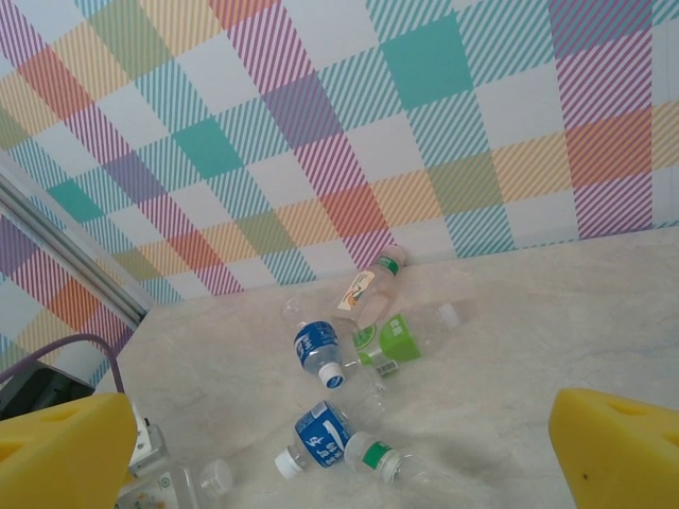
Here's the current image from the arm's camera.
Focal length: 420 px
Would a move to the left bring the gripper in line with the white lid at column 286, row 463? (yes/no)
yes
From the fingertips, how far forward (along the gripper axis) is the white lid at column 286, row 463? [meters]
0.253
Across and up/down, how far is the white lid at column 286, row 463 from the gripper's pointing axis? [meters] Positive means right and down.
(-0.057, 0.351)
